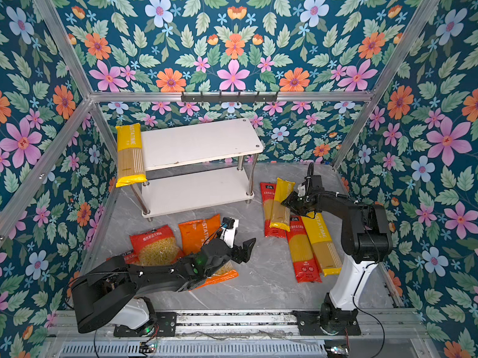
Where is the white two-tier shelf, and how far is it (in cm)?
(212, 163), 126.7 cm
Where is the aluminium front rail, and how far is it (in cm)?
(261, 323), 76.7 cm
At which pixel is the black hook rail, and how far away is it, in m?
(201, 98), 0.933 m
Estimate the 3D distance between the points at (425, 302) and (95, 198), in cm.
133.9
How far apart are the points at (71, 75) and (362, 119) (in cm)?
123.2
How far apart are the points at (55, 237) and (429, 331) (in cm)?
130.6
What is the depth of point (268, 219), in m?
0.965
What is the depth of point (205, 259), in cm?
60.3
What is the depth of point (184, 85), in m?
0.929
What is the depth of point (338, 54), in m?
0.831
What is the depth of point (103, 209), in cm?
110.9
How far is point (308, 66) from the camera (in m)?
0.866
